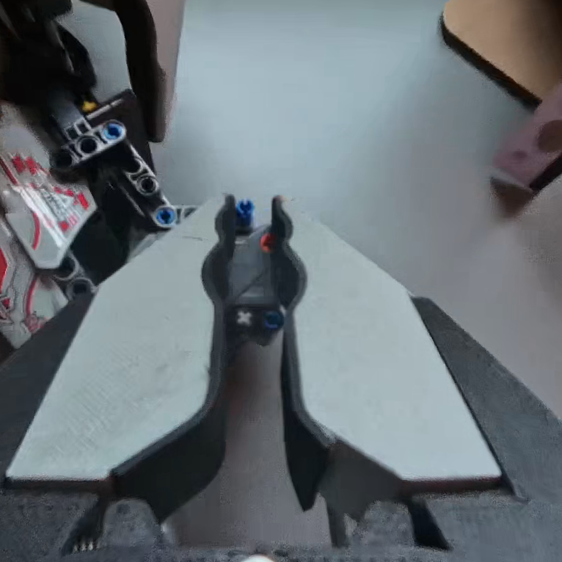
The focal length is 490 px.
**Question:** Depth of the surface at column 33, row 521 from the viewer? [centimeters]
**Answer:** 6.0 centimeters

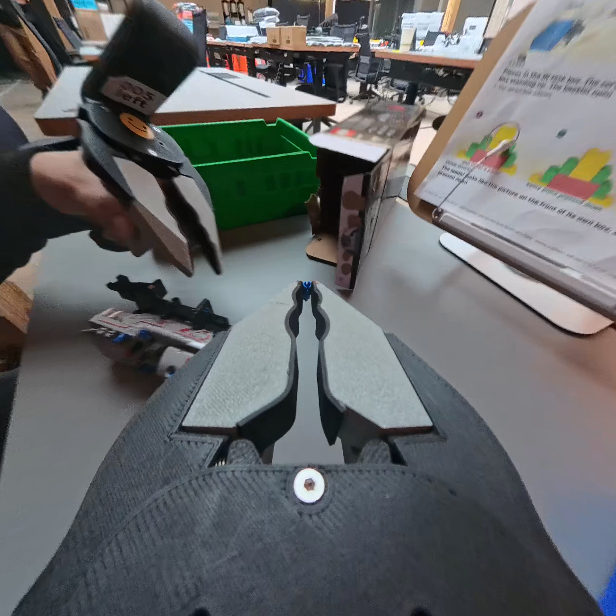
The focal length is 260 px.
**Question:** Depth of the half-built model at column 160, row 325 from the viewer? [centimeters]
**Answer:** 22.0 centimeters

